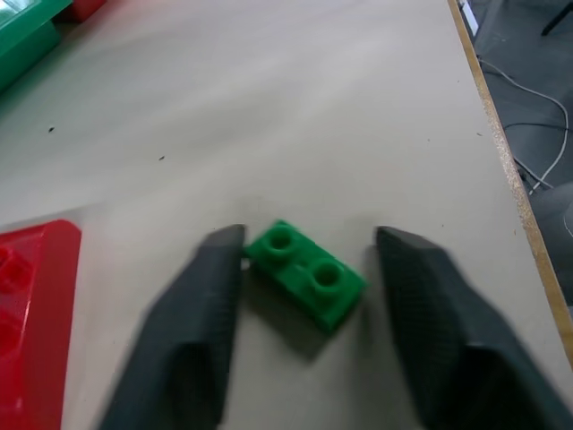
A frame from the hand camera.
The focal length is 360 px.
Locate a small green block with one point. (306, 274)
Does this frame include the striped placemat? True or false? false
